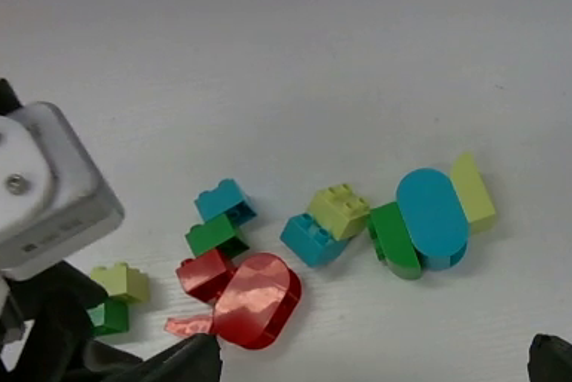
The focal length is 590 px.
Assuming x increases rightward, does the yellow-green brick at pixel (467, 177) have a smaller x-coordinate than the image's centre pixel? no
If someone looked at this image through the back of the sheet, on which side of the light blue brick at pixel (311, 241) would they see the green brick at pixel (219, 234), right or left? right
To put the green brick at pixel (219, 234) on the opposite side of the light blue brick at pixel (311, 241) in the camera's view, should it be moved right or left? right
